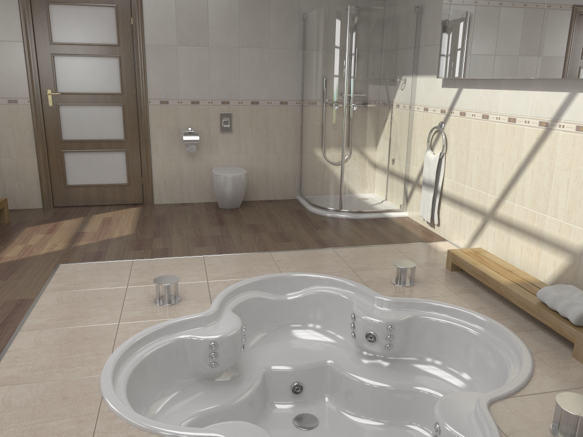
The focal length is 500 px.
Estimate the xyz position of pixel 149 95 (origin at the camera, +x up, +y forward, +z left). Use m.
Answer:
(1.21, 4.97, 1.40)

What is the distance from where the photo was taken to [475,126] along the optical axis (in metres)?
3.74

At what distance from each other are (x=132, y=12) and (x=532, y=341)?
4.31m

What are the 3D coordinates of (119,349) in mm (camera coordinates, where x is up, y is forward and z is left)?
(-624, 2402, 817)

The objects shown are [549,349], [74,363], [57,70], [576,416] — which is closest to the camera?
[576,416]

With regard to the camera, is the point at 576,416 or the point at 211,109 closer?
the point at 576,416

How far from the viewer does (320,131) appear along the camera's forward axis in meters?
4.81

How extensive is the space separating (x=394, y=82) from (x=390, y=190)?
39.3 inches

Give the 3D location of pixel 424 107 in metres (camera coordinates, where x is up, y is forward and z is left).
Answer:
(0.99, 4.50, -1.18)

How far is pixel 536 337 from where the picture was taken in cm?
262

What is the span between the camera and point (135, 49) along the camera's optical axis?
4822 mm

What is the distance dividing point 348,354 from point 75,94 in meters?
3.58

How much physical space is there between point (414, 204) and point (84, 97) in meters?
3.32

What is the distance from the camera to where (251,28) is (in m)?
5.01

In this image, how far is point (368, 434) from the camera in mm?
2829

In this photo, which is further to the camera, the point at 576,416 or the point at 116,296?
the point at 116,296

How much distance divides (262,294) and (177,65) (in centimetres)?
275

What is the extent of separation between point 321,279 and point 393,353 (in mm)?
668

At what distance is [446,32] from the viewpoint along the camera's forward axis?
3.93m

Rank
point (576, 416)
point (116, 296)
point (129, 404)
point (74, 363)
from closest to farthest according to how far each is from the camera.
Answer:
point (576, 416) → point (129, 404) → point (74, 363) → point (116, 296)

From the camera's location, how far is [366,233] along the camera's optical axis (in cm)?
438

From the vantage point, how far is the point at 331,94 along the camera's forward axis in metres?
4.64
